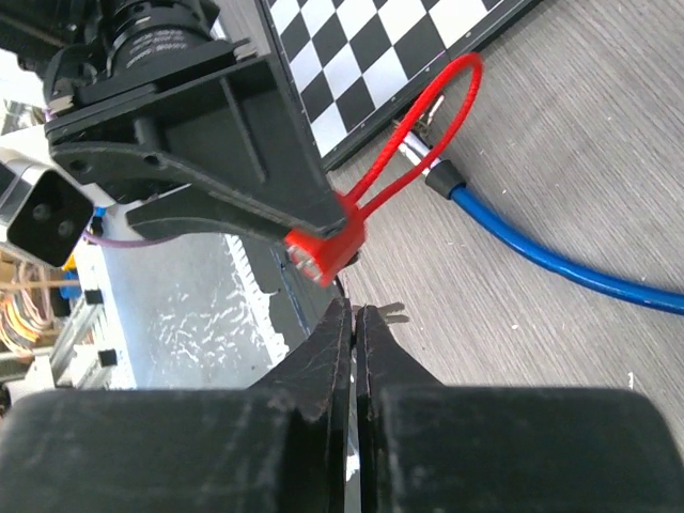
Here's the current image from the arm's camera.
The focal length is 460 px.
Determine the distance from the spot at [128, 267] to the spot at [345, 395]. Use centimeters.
roughly 74.6 centimeters
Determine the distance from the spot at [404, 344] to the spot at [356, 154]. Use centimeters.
roughly 17.3 centimeters
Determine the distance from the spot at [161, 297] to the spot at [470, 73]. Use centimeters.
roughly 52.2 centimeters
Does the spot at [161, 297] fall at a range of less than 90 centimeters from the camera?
yes
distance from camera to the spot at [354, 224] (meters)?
roughly 0.194 meters
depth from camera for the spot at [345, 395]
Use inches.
roughly 3.2 inches
